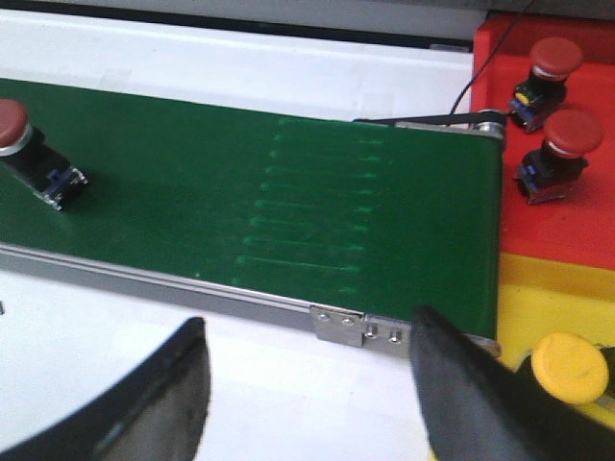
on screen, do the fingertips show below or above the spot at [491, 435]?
Above.

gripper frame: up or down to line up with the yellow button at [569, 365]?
Down.

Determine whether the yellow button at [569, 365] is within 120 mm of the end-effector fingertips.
No.

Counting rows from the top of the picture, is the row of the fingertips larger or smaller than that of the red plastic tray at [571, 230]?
Larger.

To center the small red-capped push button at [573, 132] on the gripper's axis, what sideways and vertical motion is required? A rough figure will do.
182 mm right; 11 mm up.

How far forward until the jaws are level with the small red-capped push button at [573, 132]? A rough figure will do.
236 mm.

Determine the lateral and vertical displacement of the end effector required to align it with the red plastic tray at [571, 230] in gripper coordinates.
205 mm right; 69 mm down.

